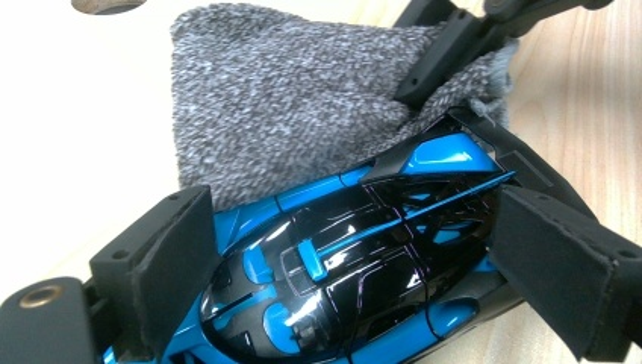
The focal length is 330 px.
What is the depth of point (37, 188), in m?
0.13
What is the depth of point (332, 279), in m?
0.09
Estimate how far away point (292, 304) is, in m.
0.09
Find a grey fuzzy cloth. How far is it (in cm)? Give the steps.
Location: (288, 111)
Edge pixels: (175, 108), (503, 100)
Size in the image = √((503 - 175)² + (108 - 100)²) = 328 px
Real size ≈ 12.1 cm
Depth = focal length · real size / size in the image = 330 · 12.1 / 328 = 12.2 cm
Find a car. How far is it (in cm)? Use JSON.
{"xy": [358, 276], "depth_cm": 8.6}
